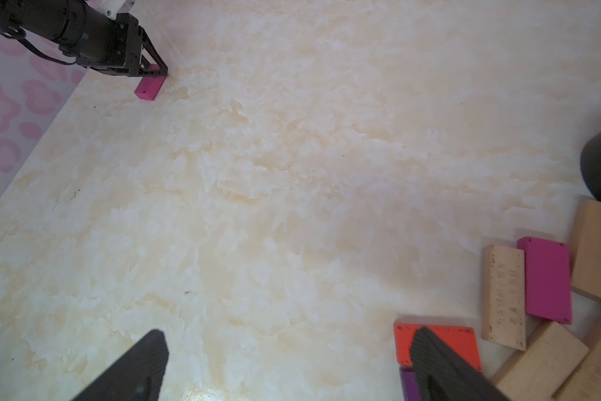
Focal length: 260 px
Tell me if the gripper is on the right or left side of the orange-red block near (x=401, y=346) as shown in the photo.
Left.
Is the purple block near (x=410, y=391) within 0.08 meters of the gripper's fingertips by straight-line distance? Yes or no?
No.
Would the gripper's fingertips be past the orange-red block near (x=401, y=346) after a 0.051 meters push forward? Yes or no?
No.
